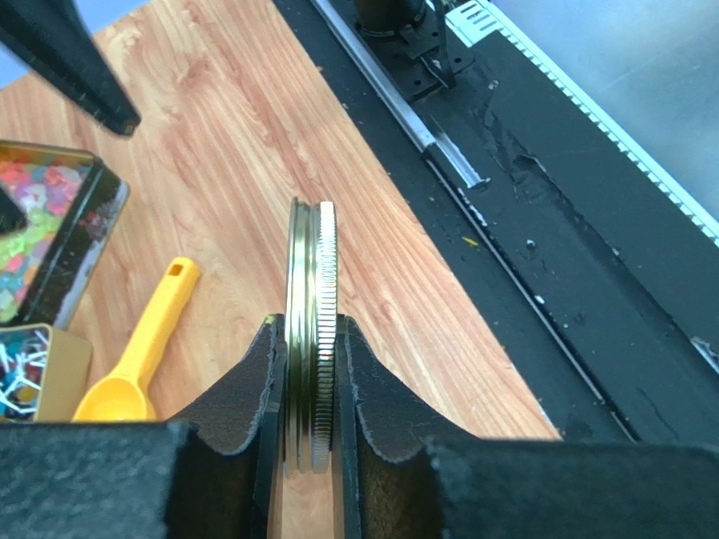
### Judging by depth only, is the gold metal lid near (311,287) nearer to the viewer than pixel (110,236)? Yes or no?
yes

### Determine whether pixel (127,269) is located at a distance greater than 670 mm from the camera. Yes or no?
no

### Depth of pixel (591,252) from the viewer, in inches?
15.1 in

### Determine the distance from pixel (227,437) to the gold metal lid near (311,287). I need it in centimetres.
6.1 cm

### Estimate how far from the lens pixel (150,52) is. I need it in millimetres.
574 mm

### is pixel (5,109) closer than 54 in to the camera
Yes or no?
yes

